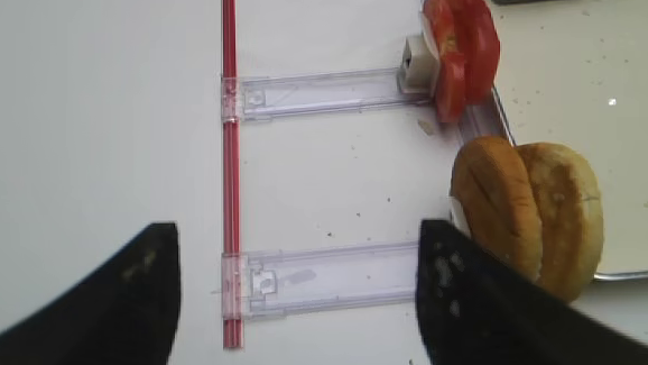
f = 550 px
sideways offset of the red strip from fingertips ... 36 mm left
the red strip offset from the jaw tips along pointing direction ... 154 mm
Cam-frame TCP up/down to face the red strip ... down
